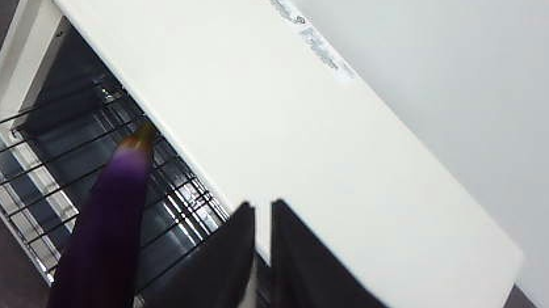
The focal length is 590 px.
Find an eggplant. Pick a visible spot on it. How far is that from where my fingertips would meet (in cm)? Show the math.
Where the fingertips would meet: pixel (264, 218), depth ≈ 12.3 cm
Eggplant: pixel (93, 288), depth ≈ 29.4 cm
Forward = object depth - fingertip depth = 29.4 - 12.3 = 17.1 cm
Right of the fingertips ≈ -8.3 cm
Down from the fingertips ≈ 7.6 cm
Distance = √(forward² + right² + down²) = √(17.1² + (-8.3)² + 7.6²) = 20.5 cm
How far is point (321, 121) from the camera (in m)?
0.426
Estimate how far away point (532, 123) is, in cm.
68.8
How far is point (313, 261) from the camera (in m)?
0.092
